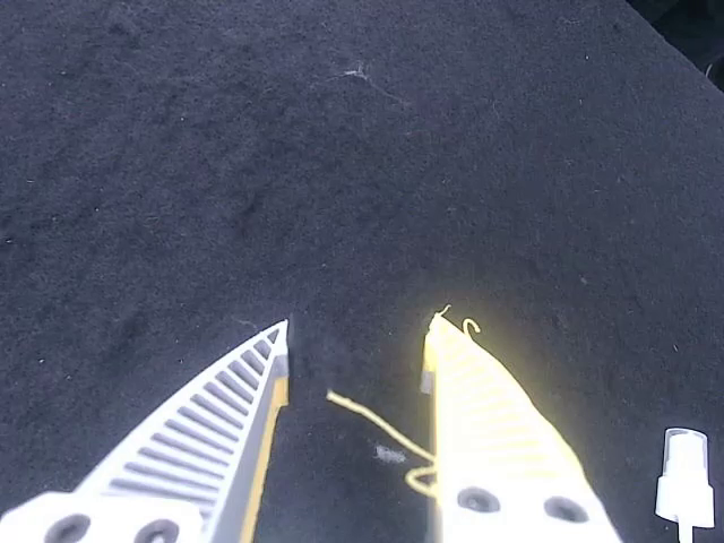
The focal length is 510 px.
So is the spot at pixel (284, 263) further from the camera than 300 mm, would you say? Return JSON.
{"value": false}
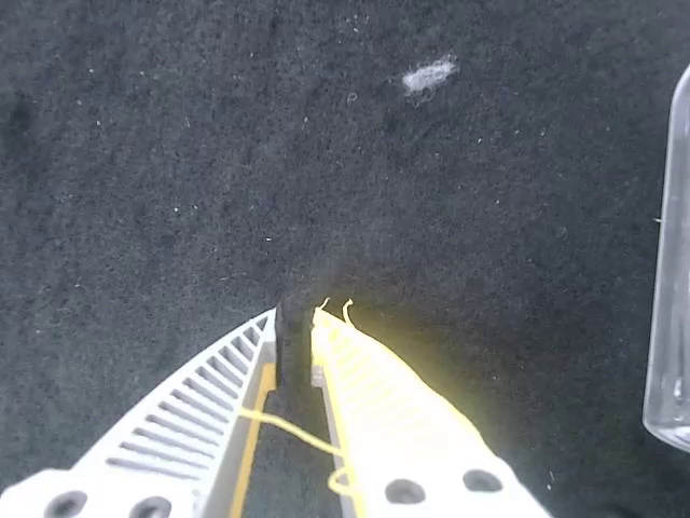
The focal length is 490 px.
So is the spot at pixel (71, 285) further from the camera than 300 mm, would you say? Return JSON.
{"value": false}
